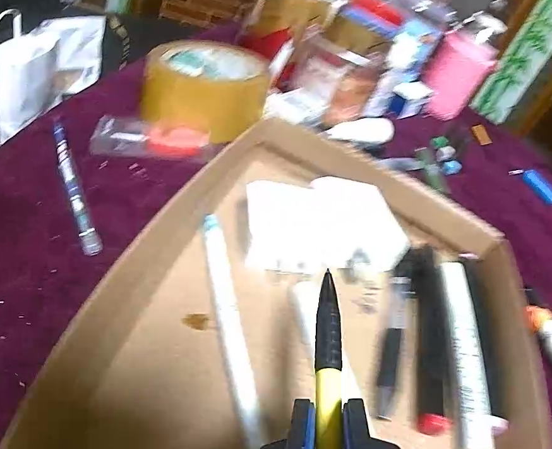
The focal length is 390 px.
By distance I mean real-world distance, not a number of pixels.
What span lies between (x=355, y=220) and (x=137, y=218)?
0.13m

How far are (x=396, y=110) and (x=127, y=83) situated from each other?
0.33m

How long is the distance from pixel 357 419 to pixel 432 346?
0.11 metres

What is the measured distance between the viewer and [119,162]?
25.4 cm

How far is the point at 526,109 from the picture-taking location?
3.924 ft

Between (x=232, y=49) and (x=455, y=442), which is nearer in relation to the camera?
(x=455, y=442)

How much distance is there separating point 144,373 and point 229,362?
0.04 m

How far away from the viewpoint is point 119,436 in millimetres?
124

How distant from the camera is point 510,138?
676 mm

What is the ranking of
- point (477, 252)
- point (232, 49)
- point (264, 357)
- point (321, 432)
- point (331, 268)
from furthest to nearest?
point (232, 49) > point (477, 252) > point (331, 268) > point (264, 357) > point (321, 432)

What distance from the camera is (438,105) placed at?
535mm

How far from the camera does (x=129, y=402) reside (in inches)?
5.34

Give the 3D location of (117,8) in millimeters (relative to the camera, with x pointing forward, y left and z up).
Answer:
(1356, 678, 932)

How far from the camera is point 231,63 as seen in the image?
33.3cm

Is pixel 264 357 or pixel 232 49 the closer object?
pixel 264 357

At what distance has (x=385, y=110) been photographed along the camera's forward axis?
481mm

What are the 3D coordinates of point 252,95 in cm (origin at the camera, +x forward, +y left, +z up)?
(29.4, 2.0, 10.2)

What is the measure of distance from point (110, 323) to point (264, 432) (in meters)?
0.08

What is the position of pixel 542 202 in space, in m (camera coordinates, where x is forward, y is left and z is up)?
(0.489, -0.395, 0.054)

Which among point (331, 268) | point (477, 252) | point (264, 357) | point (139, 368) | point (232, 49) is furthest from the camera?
point (232, 49)

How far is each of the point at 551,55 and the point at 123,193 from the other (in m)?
1.53

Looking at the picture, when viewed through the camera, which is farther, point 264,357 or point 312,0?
point 312,0

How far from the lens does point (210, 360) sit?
16.0cm
